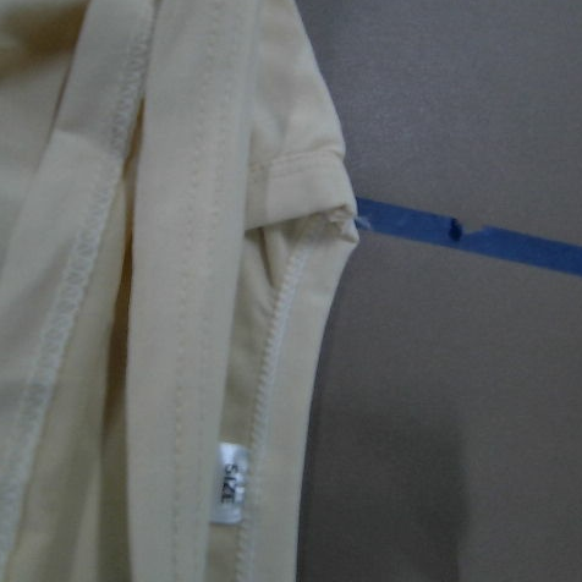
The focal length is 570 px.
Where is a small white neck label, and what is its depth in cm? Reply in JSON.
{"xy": [230, 482], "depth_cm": 14.6}
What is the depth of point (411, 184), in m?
0.180
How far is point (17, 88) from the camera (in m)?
0.148
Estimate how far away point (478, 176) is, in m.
0.185
